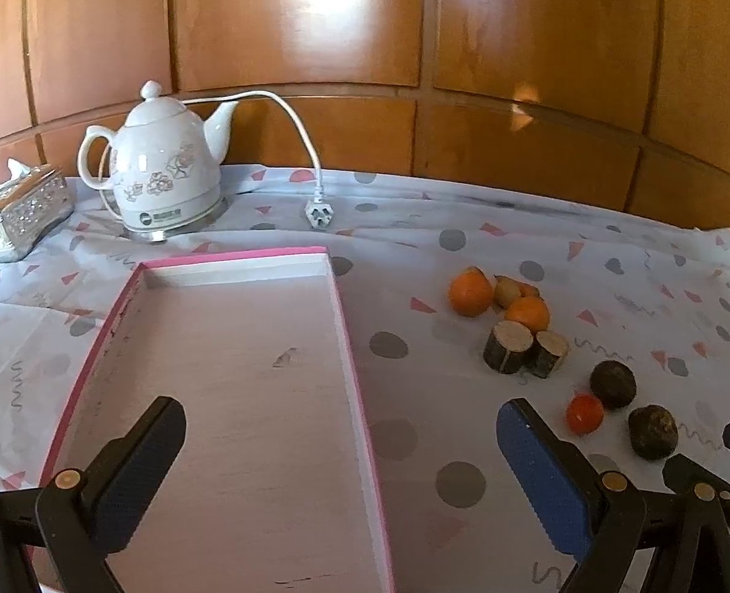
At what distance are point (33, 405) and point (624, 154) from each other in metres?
0.811

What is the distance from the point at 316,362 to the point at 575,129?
1.685ft

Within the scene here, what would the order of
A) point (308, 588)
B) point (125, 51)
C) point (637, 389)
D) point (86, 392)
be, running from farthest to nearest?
point (125, 51) > point (637, 389) > point (86, 392) > point (308, 588)

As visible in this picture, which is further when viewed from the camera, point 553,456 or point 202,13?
point 202,13

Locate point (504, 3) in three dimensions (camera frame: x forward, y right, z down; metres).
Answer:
(0.370, 0.201, -0.397)

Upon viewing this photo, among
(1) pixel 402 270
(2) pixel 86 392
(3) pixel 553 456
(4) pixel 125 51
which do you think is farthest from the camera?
(4) pixel 125 51

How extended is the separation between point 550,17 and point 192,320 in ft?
1.935

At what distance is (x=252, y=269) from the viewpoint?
0.339m

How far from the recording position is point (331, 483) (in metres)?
0.191

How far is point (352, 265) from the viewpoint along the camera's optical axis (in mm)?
370

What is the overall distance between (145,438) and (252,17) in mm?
551

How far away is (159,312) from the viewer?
0.977ft

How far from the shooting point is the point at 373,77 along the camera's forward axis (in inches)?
17.97

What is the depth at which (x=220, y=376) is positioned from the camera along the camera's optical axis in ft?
0.812

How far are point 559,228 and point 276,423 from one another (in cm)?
45.2

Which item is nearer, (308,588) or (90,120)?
(308,588)

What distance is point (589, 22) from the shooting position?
361 millimetres

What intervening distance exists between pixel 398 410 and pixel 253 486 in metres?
0.104

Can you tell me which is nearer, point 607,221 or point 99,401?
point 99,401

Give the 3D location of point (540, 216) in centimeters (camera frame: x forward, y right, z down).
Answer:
(50.0, 26.1, -11.6)

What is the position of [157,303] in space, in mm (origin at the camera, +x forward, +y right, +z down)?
(309, -191, 7)

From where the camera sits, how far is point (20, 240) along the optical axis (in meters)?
0.373

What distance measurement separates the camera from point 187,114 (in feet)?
1.263
